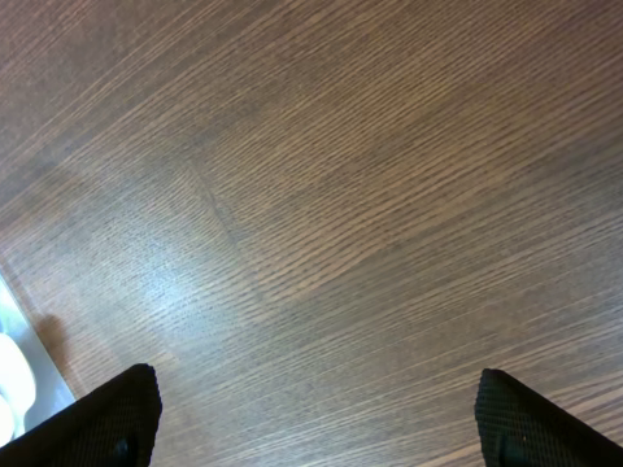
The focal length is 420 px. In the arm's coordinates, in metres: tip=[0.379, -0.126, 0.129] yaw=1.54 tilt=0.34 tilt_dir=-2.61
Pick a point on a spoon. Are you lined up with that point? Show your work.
Spoon: at (13, 375)
Going straight down, the gripper lands at: (366, 260)
Offset right in the image ≈ -0.230 m
Offset up in the image ≈ -0.086 m
Image right, in the arm's axes = (cos(yaw), sin(yaw)) = (cos(1.54), sin(1.54)) = (0.031, 1.000)
Image up, in the arm's axes = (-sin(yaw), cos(yaw)) = (-1.000, 0.031)
Move = offset right · image right + offset up · image up = -0.230 · (0.031, 1.000) + (-0.086) · (-1.000, 0.031) = (0.079, -0.233) m
Target = tip + move = (0.379, -0.126) + (0.079, -0.233) = (0.458, -0.359) m
Length of the move = √(0.079² + (-0.233)²) = 0.246 m
Lined up (within 0.02 m)? 0.246 ≥ 0.02, so no
